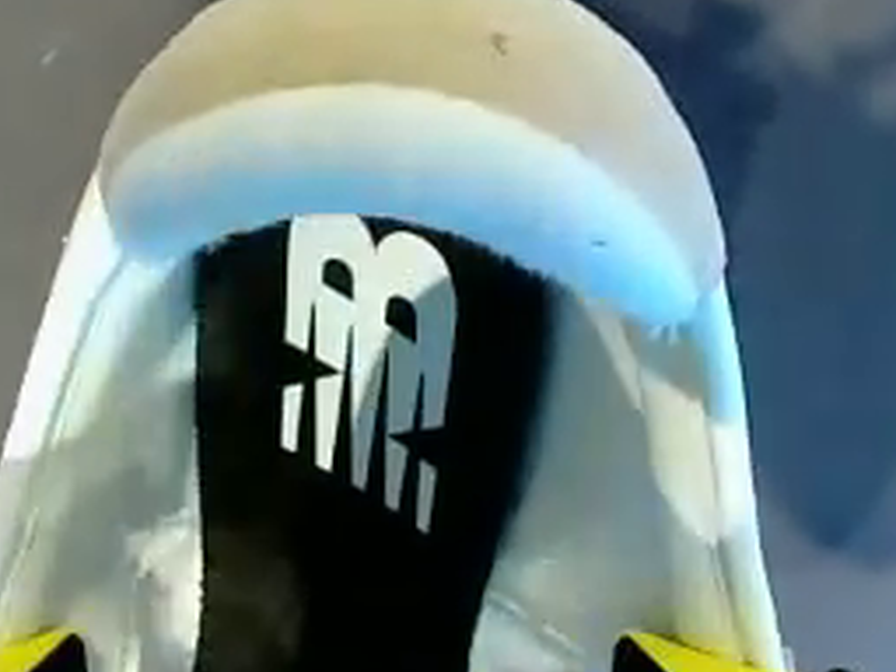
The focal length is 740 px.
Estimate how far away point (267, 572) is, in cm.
13.7
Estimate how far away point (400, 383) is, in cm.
12.5
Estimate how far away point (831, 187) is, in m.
0.152
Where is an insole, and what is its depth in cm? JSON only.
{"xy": [369, 351], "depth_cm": 12.3}
